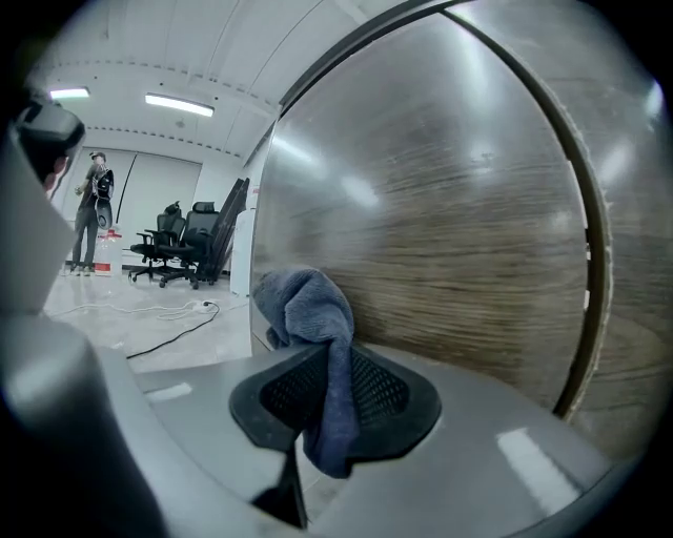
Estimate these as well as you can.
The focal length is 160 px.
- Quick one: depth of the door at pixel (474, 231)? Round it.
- 6 cm
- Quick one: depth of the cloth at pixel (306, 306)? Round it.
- 10 cm
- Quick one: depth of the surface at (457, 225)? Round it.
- 7 cm
